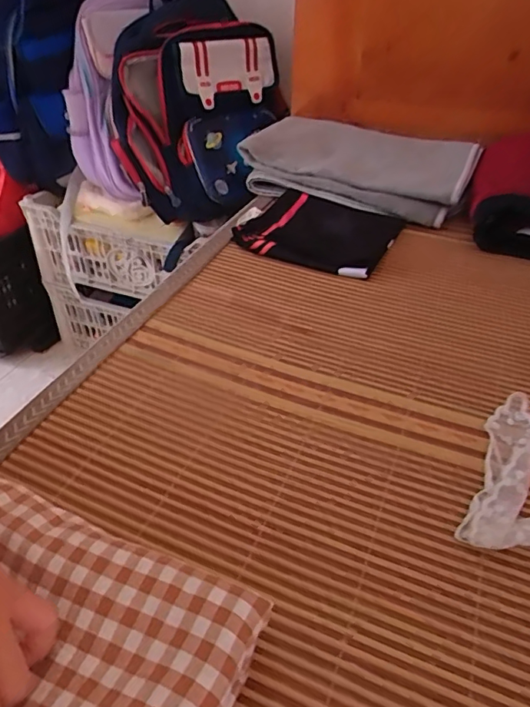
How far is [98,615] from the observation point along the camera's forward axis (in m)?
0.280

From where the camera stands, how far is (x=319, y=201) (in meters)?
0.786

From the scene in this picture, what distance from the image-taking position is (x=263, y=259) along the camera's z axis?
2.204ft

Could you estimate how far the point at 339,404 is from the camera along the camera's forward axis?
46.8cm

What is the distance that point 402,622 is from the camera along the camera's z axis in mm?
318

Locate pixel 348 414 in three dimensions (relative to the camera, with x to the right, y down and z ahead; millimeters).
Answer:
(74, 54, 454)

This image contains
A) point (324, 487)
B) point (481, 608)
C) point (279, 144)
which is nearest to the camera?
point (481, 608)

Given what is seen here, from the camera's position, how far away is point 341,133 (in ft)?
2.842

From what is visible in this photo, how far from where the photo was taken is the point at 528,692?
11.26 inches

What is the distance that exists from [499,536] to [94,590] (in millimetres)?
262

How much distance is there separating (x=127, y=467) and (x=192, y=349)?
15.2cm

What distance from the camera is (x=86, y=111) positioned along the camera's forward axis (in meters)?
1.005

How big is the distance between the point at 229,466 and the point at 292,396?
9.9 cm

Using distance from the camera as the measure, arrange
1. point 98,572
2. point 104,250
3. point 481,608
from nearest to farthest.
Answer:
point 98,572 < point 481,608 < point 104,250

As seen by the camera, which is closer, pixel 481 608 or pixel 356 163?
pixel 481 608

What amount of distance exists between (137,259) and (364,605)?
0.870 meters

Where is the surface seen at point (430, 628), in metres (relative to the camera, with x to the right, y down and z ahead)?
(0.102, 0.170, 0.315)

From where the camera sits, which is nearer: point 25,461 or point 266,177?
point 25,461

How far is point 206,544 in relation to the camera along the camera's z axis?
14.04 inches

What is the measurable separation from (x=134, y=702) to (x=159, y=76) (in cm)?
96.0

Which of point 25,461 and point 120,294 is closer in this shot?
point 25,461

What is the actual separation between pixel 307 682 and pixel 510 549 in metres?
0.162

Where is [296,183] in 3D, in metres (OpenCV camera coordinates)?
(0.048, -0.265, 0.796)
